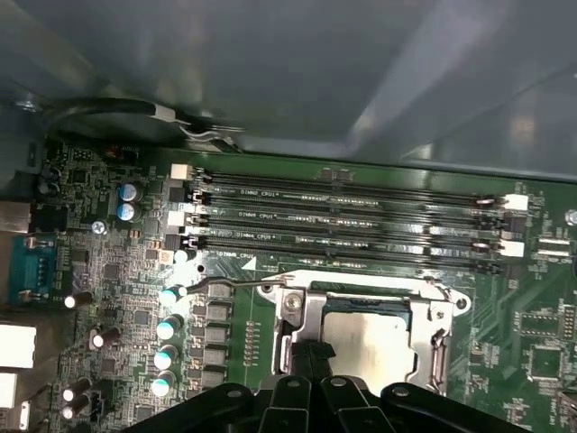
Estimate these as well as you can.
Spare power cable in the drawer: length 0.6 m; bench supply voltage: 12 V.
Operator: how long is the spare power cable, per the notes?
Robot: 0.6 m
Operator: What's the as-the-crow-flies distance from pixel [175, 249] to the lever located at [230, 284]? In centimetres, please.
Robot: Just about 3.2 cm.
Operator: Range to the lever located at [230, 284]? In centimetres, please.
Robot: Estimated at 17.0 cm.
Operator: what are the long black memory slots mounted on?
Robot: the green circuit board
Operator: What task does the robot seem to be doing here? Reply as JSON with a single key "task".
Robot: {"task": "working at the CPU socket on a motherboard"}
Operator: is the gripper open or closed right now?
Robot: It looks closed or nearly closed, with the black fingers close together.
